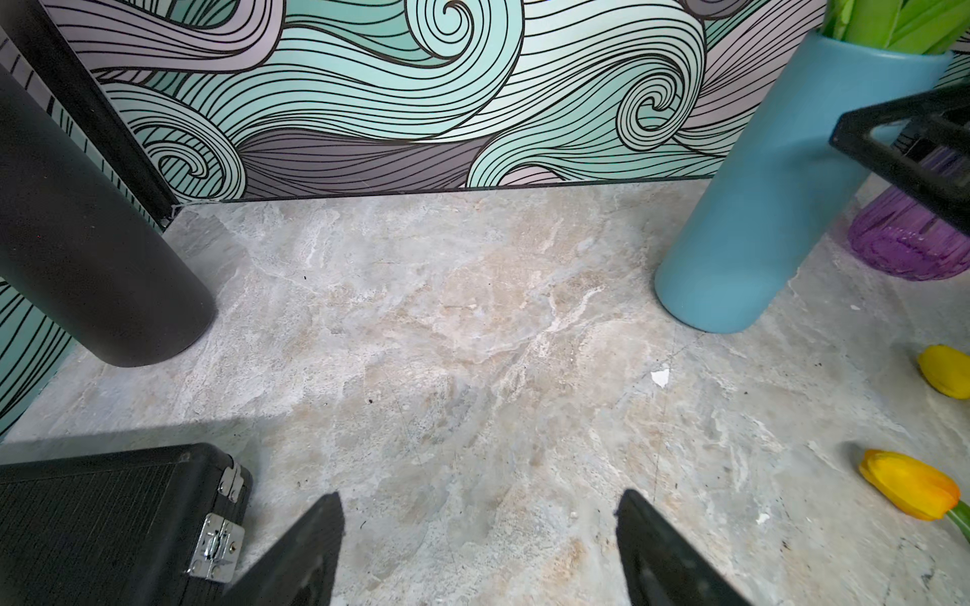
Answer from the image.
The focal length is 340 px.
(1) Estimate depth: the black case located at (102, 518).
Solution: about 18.3 centimeters
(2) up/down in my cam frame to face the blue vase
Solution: up
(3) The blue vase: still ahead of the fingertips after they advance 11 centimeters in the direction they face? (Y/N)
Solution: Y
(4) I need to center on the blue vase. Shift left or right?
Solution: right
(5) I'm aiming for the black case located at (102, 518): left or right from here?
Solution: left
